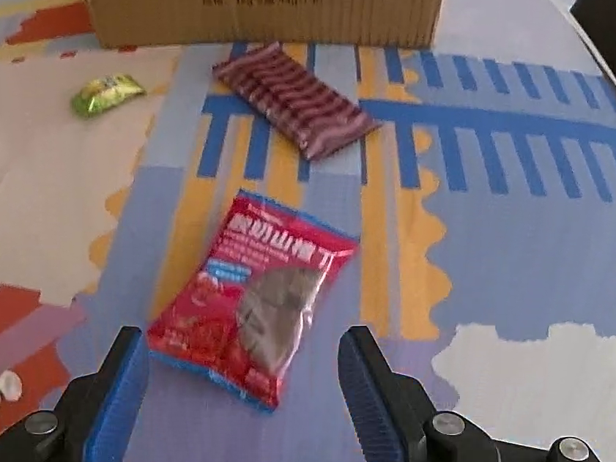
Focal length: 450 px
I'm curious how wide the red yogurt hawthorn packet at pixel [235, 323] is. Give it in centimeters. Roughly 4.7 cm
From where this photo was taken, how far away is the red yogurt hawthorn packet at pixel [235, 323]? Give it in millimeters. Roughly 159 mm
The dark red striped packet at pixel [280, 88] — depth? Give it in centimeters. Roughly 24.1 cm
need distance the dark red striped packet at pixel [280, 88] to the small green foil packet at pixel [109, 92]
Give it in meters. Roughly 0.100 m
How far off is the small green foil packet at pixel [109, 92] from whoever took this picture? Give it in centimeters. Roughly 25.1 cm
